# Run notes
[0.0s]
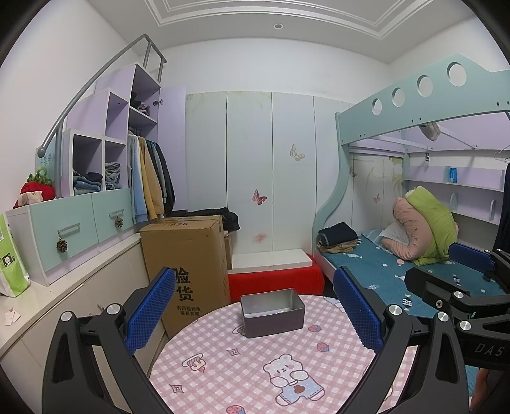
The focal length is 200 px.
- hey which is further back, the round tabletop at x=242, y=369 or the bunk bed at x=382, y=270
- The bunk bed.
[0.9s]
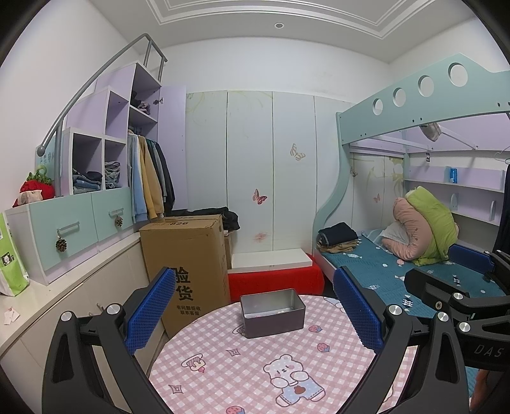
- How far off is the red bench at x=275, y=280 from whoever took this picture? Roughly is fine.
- 145 cm.
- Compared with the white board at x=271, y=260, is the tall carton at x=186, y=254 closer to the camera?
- Yes.
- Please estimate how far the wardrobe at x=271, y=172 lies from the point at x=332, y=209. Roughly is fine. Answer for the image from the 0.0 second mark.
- 66 cm.
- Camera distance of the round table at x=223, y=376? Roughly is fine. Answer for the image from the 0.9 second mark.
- 28 cm.
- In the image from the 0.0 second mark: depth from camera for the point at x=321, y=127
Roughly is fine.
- 163 cm.
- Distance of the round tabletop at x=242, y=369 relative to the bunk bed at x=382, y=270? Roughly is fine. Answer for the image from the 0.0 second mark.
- 123 cm.
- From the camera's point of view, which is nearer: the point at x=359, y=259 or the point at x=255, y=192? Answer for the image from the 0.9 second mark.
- The point at x=359, y=259.
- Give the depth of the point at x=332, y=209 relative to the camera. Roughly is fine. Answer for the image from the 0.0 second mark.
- 175 cm.
